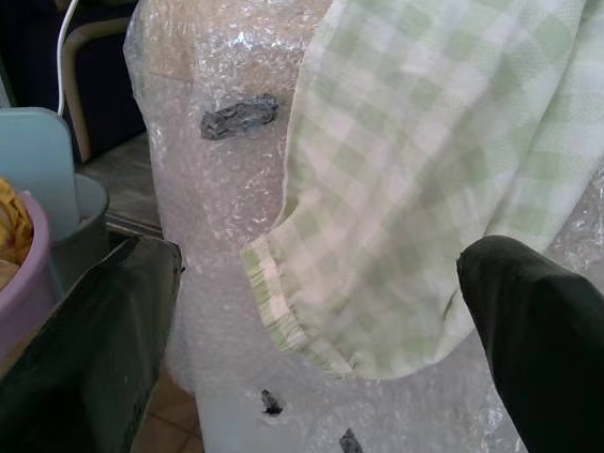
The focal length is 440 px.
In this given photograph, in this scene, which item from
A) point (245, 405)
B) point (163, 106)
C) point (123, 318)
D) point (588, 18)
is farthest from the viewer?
point (245, 405)

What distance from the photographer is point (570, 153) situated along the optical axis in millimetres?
173

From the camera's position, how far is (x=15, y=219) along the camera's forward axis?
459 millimetres

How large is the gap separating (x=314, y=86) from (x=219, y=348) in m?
0.248

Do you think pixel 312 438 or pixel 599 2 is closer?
pixel 599 2

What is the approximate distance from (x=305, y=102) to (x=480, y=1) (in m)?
0.088

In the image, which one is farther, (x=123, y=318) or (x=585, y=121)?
(x=585, y=121)

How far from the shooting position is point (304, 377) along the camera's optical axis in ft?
1.064

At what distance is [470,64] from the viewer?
0.180m

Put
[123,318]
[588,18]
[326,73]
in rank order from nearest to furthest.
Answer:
[123,318], [588,18], [326,73]

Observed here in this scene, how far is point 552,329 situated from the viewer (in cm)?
7.1

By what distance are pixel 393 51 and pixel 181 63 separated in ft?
0.474

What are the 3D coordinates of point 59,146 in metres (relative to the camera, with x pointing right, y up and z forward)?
(-0.330, 0.109, 0.581)

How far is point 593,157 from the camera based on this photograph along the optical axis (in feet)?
0.565

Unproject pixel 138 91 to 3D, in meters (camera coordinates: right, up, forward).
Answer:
(-0.118, 0.098, 0.311)

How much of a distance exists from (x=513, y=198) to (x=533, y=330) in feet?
0.399

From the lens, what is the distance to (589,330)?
6.5 cm

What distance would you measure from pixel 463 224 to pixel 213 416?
15.90 inches

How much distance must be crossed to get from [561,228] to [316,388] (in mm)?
204

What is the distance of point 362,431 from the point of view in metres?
0.304

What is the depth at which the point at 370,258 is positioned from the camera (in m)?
0.214

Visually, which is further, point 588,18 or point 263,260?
point 263,260

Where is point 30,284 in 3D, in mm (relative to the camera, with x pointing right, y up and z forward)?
(-243, -52, 382)
